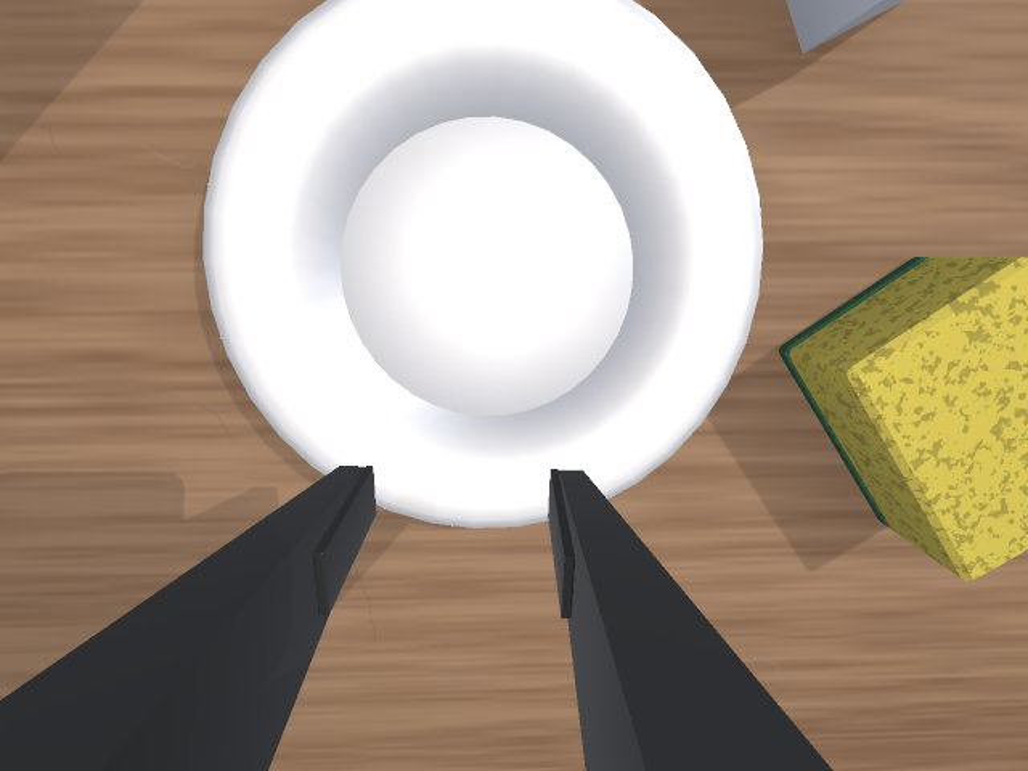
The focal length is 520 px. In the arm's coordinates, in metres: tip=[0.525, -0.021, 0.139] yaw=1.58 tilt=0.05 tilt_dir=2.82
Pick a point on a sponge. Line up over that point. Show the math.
Sponge: pixel (930, 403)
Spot straight below the gripper: (475, 410)
Offset right in the picture ≈ 0.132 m
Offset up in the picture ≈ 0.015 m
Picture right, in the arm's axes = (cos(yaw), sin(yaw)) = (cos(1.58), sin(1.58)) = (-0.009, 1.000)
Picture up, in the arm's axes = (-sin(yaw), cos(yaw)) = (-1.000, -0.009)
Move = offset right · picture right + offset up · picture up = 0.132 · (-0.009, 1.000) + 0.015 · (-1.000, -0.009) = (-0.016, 0.132) m
New position = tip + move = (0.525, -0.021) + (-0.016, 0.132) = (0.509, 0.111) m
Length of the move = √((-0.016)² + 0.132²) = 0.133 m
Lined up already (within 0.02 m)? 0.133 ≥ 0.02, so no
